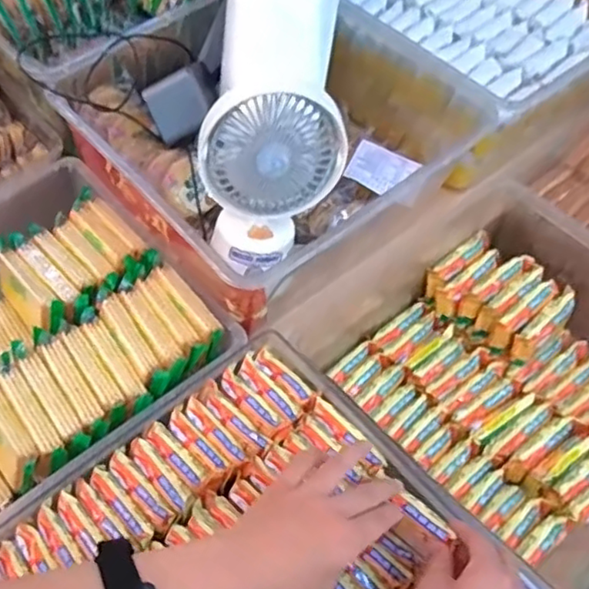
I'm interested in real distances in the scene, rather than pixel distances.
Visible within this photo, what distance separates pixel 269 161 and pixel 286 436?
215 mm

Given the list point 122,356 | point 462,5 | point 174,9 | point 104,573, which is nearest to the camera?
point 104,573

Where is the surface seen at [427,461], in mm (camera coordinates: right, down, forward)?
(121, 162, 603)

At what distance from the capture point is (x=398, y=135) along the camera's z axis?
0.731 metres

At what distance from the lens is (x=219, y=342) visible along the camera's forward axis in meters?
0.540

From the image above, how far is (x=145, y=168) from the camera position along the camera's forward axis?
580 millimetres

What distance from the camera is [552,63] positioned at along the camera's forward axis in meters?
0.681

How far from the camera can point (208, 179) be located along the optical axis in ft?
1.574

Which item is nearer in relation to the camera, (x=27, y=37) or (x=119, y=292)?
(x=119, y=292)

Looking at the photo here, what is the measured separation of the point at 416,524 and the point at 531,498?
0.615ft

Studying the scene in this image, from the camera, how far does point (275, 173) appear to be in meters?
0.473

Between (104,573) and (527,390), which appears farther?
(527,390)

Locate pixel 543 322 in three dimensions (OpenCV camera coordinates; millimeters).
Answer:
(230, 32, 648)

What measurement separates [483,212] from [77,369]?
1.440 ft

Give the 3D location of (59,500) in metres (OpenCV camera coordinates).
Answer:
(-0.186, 0.163, 0.449)

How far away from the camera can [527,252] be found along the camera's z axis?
2.322ft

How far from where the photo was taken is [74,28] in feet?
2.116

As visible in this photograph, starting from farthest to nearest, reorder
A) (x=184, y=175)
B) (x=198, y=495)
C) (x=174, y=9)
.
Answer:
(x=174, y=9), (x=184, y=175), (x=198, y=495)

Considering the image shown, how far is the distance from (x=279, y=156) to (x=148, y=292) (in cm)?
17.4

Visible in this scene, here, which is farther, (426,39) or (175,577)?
(426,39)

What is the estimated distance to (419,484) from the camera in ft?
1.596

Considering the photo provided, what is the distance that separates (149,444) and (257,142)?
0.815 ft

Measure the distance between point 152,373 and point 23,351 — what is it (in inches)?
4.73
